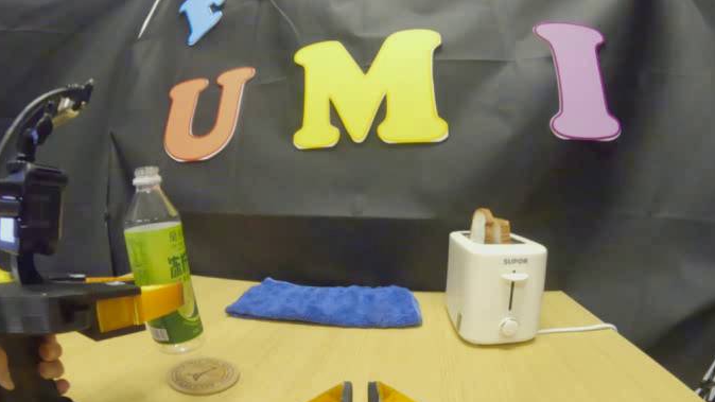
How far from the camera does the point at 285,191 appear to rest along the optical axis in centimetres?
78.6

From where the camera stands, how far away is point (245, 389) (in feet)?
1.046

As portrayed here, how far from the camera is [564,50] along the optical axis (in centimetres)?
53.8

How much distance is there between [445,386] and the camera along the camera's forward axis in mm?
329

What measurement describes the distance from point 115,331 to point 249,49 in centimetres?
94.5

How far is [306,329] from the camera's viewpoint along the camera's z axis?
20.39 inches

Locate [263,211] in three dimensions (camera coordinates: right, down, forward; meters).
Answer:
(-0.228, 0.026, 0.797)

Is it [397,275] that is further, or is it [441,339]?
[397,275]

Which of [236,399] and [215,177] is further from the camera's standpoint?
[215,177]

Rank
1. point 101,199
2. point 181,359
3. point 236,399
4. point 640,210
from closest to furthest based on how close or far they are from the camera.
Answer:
point 236,399, point 181,359, point 640,210, point 101,199

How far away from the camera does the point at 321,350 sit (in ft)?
1.449

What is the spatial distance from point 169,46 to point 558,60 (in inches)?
48.73

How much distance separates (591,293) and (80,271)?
1.502 meters

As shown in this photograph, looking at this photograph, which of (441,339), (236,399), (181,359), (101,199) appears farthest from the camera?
(101,199)

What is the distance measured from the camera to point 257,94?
2.775 ft

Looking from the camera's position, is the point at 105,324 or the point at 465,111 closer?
the point at 105,324

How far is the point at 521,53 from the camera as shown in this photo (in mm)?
606

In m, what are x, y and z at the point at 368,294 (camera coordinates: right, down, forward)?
(0.022, 0.213, 0.656)

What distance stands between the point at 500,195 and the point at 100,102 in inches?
54.00

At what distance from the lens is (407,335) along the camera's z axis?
490mm

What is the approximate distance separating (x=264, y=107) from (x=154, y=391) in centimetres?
76.3

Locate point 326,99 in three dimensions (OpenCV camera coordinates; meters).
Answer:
(-0.076, -0.280, 0.779)

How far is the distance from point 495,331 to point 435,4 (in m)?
0.829
